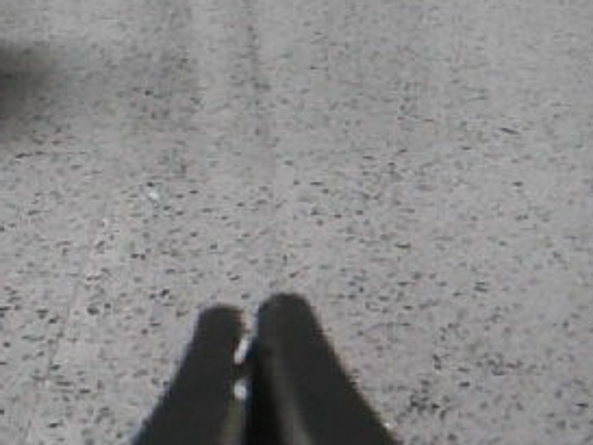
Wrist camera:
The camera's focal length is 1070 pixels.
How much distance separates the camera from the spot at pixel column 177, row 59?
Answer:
Around 39.2 centimetres.
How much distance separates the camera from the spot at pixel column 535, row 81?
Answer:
Around 37.8 centimetres.
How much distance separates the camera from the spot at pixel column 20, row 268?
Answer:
Around 27.7 centimetres.
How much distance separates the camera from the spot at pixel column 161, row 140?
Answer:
Around 33.7 centimetres.
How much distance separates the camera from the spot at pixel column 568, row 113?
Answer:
Around 35.7 centimetres.
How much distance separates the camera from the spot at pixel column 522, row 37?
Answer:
Around 41.1 centimetres.
